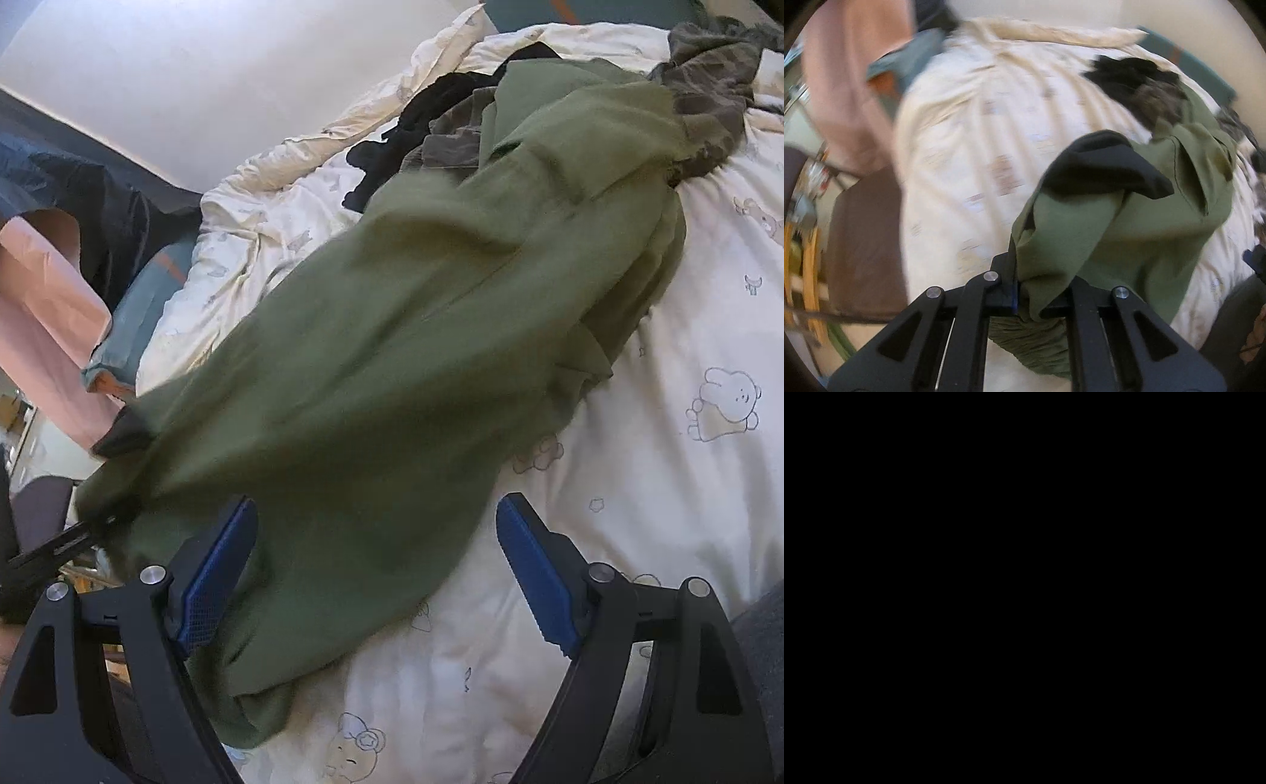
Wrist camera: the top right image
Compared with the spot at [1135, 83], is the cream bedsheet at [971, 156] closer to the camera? yes
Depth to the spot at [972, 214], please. 10 inches
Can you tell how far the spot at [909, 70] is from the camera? 11 inches
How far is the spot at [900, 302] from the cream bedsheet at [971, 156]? 12 inches
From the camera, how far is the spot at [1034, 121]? 14 inches
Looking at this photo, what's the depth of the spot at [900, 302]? 9 inches
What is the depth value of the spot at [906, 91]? 11 inches
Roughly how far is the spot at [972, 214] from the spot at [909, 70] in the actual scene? 14 inches
